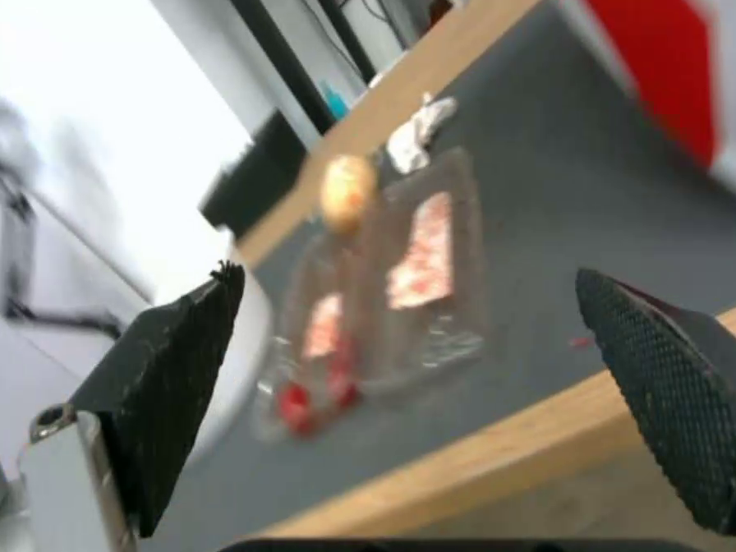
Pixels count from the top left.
I need to know which of the spot at <282, 131> and the spot at <110, 540> is farther from the camera.

The spot at <282, 131>

Relative to the camera, is the spot at <723, 173> nearer than the spot at <232, 23>?

Yes

Looking at this photo, what's the depth of the spot at <655, 499>?

About 17.7 centimeters

How far is the spot at <417, 274> from me, looking through this camera?

About 33.1 centimeters

I'd like the distance from the camera to the spot at <112, 166>.

About 93.8 centimeters

Could you tell me how far apart the spot at <232, 23> and the spot at <282, 131> really are?

About 30.6 centimeters

